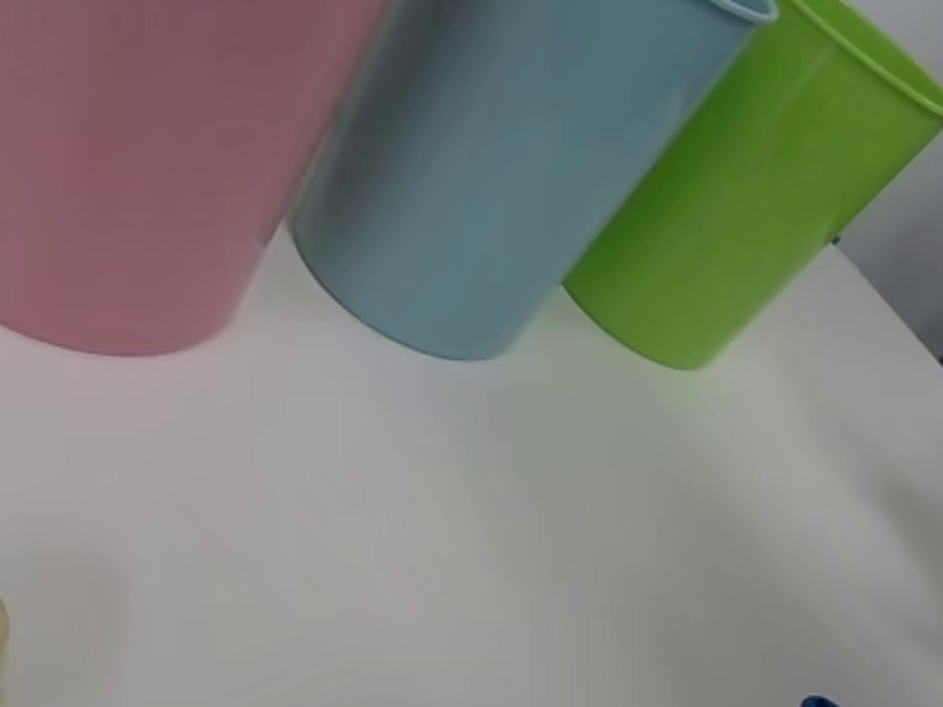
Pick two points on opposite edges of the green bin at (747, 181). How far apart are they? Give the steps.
Physical span ~ 27.2 cm
Edges: (622, 341), (863, 19)
Apparent span = sqrt((863 - 622)**2 + (341 - 19)**2) = 402 px
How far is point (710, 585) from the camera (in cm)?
49.1
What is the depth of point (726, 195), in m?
0.544
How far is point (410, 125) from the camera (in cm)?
42.5
